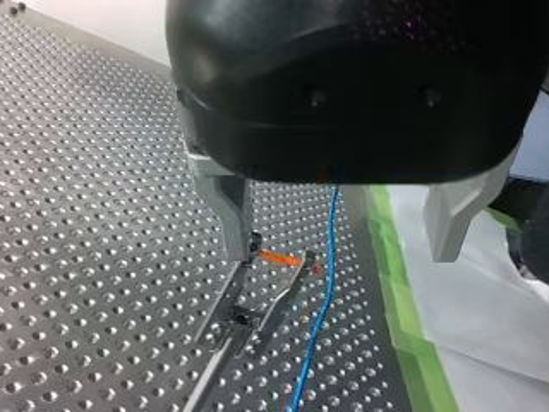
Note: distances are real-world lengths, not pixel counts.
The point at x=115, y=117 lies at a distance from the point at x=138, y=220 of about 19 cm.
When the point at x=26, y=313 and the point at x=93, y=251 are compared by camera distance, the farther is the point at x=93, y=251.
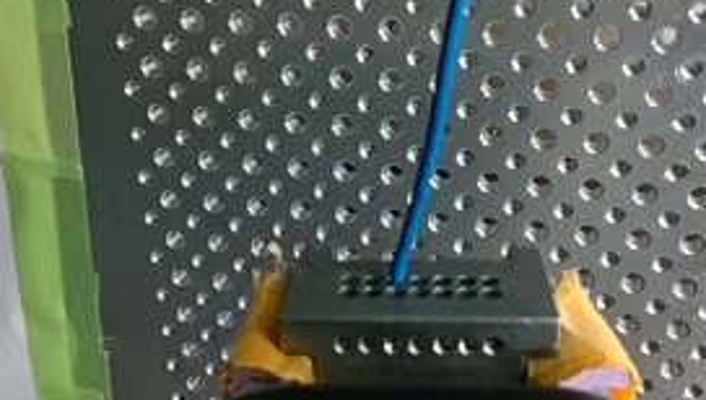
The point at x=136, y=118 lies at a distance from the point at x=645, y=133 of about 21 cm.
